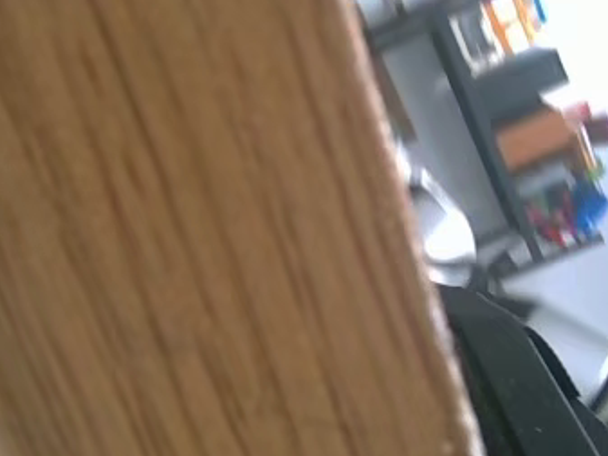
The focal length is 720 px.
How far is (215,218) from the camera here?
54mm

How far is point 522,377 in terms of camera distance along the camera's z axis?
0.071m

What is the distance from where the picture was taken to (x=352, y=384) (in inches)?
2.21

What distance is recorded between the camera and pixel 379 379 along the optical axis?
56 mm

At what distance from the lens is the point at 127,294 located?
54mm

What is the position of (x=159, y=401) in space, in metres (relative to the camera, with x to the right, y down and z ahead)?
(-0.011, 0.014, 0.055)

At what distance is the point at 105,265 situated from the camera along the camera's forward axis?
2.11 inches

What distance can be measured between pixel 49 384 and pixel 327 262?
2.4cm

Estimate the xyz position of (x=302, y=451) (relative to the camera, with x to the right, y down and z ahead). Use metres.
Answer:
(0.000, 0.018, 0.056)

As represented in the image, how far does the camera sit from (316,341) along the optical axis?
5.6 cm

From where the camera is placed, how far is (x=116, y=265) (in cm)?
5.4

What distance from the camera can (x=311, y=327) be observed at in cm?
5.5

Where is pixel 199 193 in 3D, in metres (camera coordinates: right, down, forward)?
(-0.008, -0.003, 0.054)
